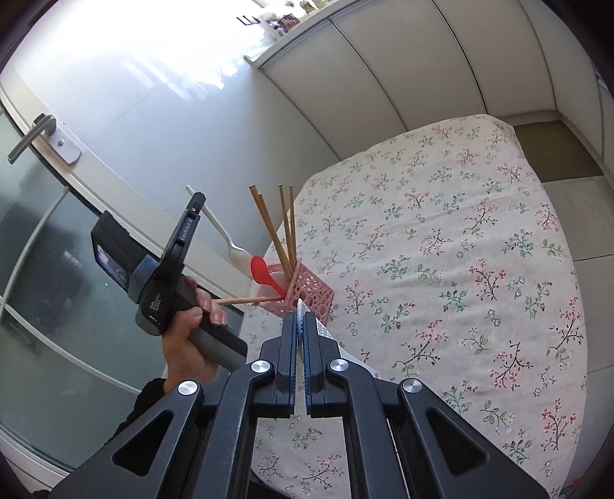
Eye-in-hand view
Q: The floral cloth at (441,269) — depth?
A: 286 mm.
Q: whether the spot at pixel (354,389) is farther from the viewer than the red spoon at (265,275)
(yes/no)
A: No.
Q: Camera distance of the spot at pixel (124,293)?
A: 354 mm.
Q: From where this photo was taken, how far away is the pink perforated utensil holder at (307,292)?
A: 346 mm.
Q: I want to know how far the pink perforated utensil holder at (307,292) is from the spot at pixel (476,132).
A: 495 mm.
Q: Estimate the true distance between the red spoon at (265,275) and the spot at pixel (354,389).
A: 219 mm.
